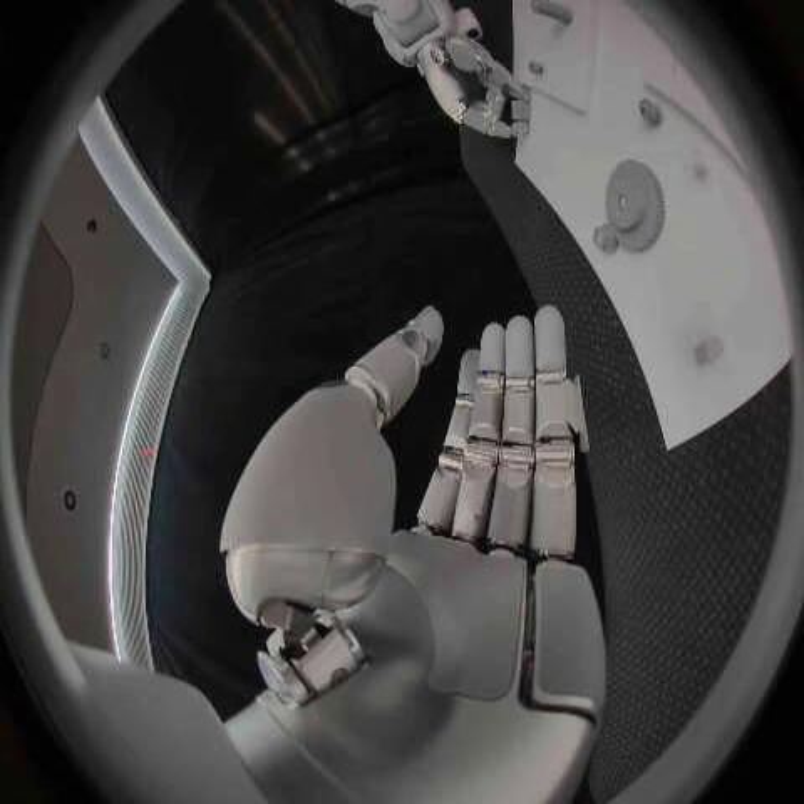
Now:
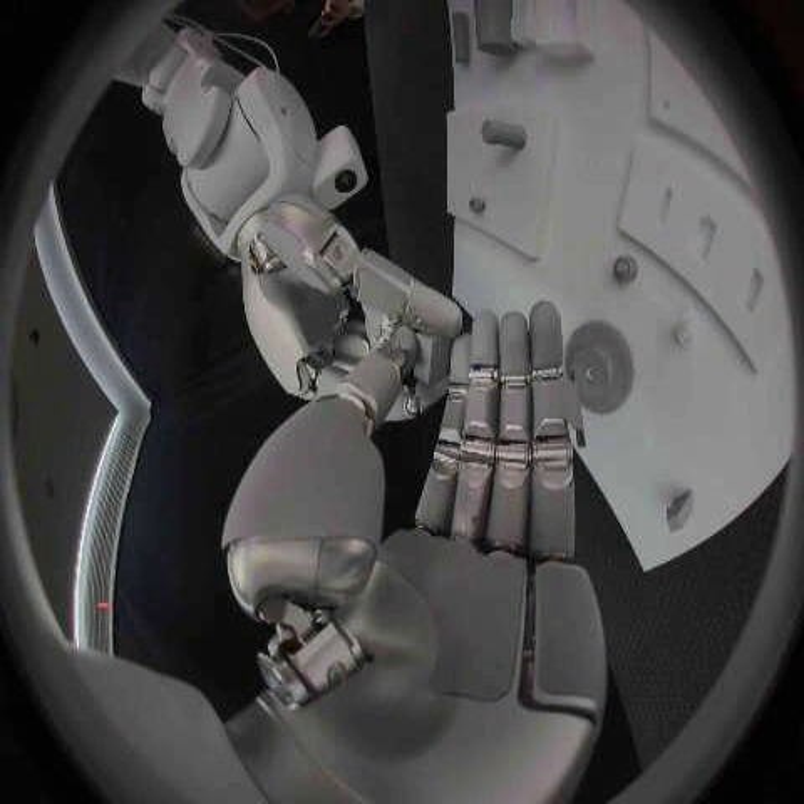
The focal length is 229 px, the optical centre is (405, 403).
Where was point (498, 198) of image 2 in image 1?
[553, 63]
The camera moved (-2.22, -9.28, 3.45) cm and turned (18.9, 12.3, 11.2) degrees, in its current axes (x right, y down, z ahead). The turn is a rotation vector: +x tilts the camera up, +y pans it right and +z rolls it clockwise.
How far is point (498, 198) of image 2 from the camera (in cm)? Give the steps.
In image 1: (553, 63)
Lens distortion: too large to triangulate
Estimated depth ≈ 17.3 cm
